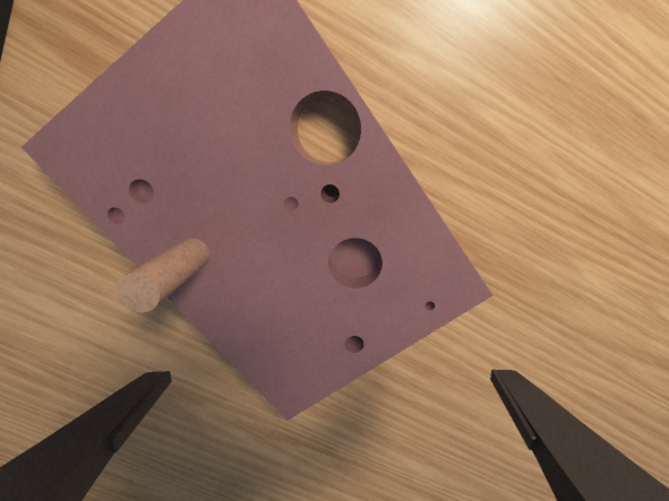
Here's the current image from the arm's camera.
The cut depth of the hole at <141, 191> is 7mm.
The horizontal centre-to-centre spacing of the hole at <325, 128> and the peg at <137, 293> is 102mm.
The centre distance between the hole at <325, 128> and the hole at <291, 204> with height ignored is 44mm.
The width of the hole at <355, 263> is 31mm.
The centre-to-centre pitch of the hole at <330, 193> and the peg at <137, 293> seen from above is 85mm.
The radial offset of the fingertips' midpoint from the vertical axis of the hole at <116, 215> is 127mm.
